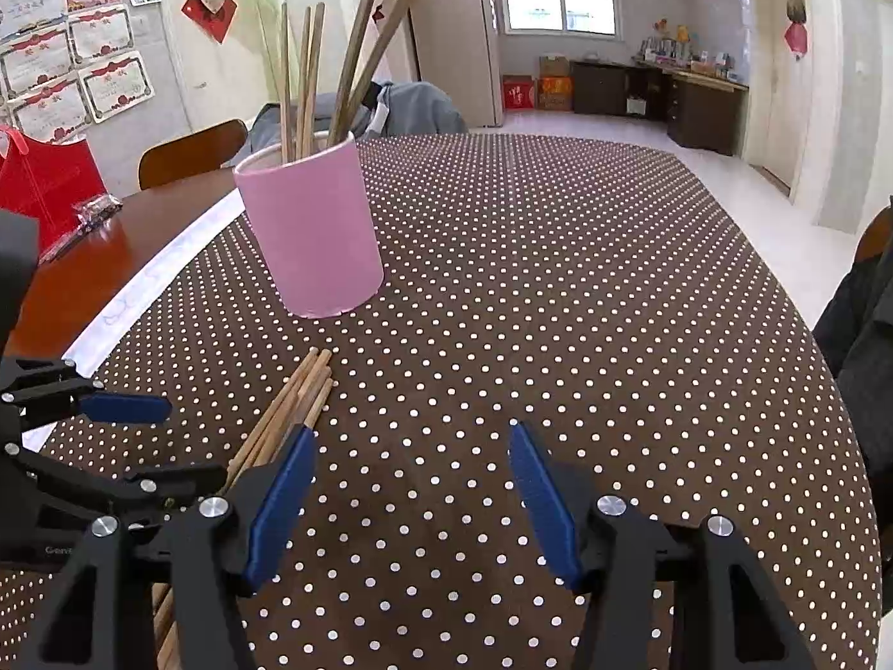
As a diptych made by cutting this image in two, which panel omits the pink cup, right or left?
right
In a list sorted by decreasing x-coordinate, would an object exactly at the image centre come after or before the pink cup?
before
